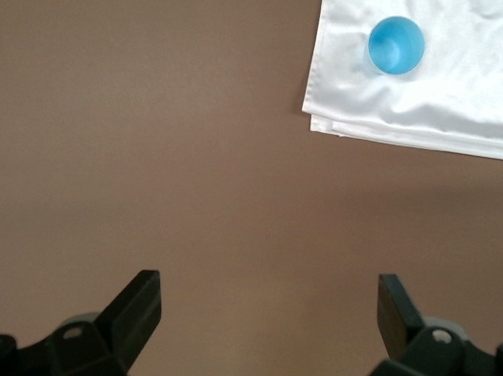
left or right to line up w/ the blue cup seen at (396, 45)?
right
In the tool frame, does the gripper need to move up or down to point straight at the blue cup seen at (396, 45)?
up
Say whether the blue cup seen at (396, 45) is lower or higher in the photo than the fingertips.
higher
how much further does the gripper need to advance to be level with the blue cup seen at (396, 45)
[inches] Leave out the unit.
13.2
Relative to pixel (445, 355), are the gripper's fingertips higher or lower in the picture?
higher
